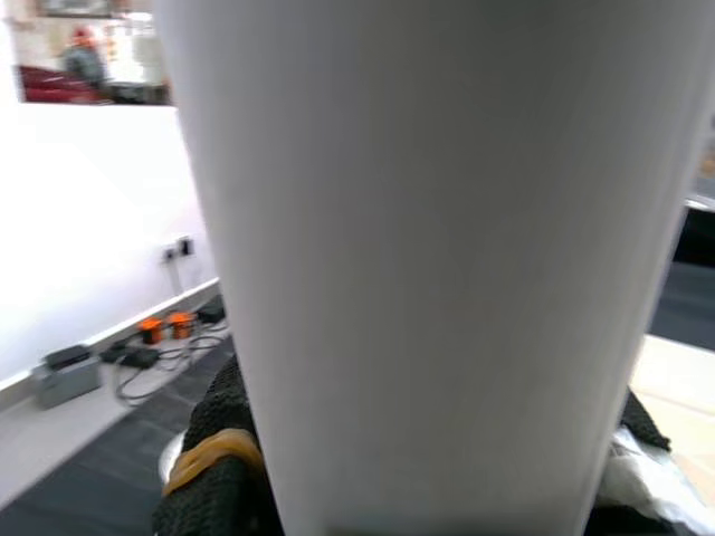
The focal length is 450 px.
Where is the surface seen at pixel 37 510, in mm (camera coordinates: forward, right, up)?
(277, -195, -152)

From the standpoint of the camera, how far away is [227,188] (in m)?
0.054

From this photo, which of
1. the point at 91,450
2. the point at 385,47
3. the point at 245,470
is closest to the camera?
the point at 385,47

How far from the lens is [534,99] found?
4.7cm

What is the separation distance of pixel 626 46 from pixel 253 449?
7.0 cm

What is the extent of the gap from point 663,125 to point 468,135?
0.070 feet

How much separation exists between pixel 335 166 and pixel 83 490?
1.108ft

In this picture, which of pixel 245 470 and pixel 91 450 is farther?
pixel 91 450

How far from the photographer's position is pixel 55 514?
0.902 feet

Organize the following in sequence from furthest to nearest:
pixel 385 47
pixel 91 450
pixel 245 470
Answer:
pixel 91 450 > pixel 245 470 > pixel 385 47

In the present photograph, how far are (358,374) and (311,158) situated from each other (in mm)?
27

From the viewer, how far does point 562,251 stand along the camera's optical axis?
5.2cm

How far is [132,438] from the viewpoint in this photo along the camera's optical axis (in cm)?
33.7

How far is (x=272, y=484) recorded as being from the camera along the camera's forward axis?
0.067 metres

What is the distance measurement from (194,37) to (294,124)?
15 mm

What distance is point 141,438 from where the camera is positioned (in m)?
0.337

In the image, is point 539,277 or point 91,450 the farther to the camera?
point 91,450

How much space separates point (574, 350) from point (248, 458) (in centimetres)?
4.8

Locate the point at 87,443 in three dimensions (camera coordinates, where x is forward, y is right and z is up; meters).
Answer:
(0.329, -0.197, -0.133)

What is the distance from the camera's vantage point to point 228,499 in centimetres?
6.3

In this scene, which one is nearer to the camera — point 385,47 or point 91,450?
point 385,47

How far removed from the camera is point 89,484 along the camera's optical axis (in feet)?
0.972

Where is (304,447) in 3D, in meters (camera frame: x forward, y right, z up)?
(0.062, -0.007, -0.026)
